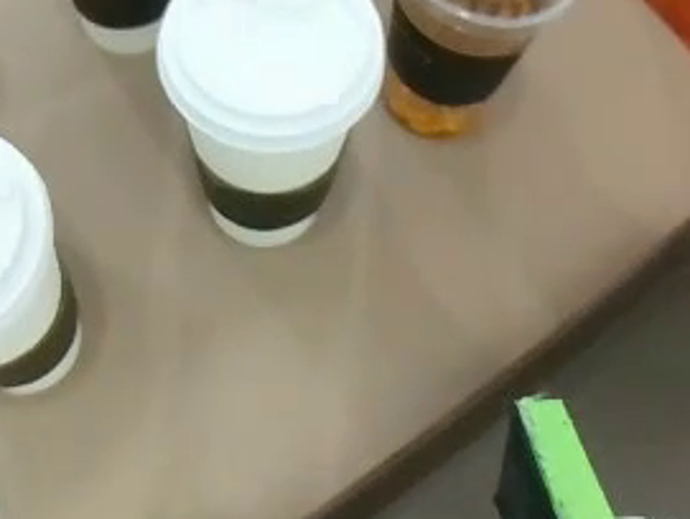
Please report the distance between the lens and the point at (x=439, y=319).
approx. 0.492 meters
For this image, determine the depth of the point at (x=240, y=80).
approx. 0.341 meters
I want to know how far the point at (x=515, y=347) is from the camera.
approx. 0.492 meters
